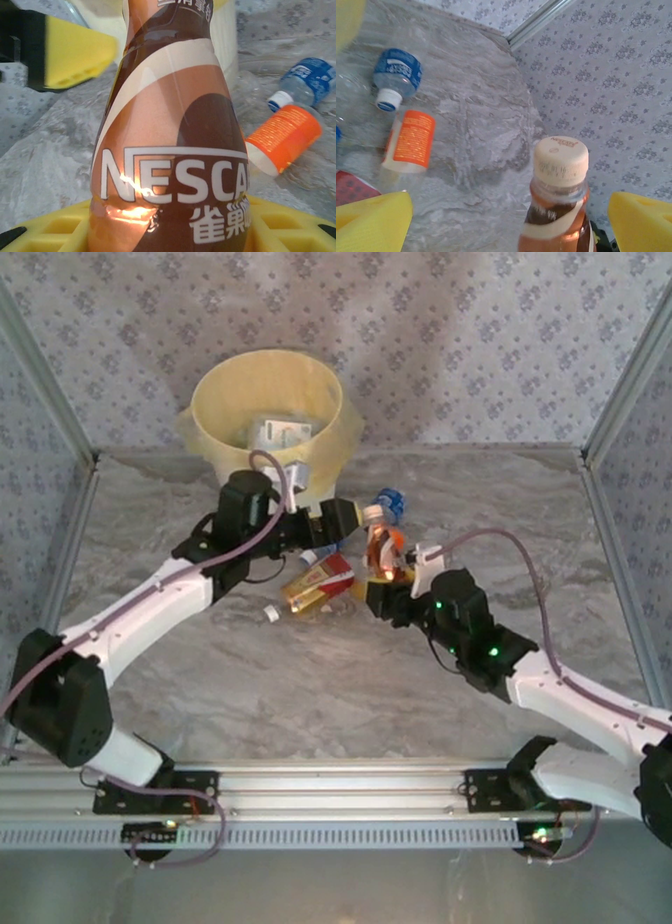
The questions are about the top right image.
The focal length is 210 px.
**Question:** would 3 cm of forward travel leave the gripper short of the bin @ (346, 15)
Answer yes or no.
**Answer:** Yes.

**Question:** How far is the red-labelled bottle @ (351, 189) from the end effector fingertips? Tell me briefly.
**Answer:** approx 19.2 cm

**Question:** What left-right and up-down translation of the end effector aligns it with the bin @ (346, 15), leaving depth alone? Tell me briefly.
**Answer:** Roughly 10.0 cm left and 7.9 cm up.

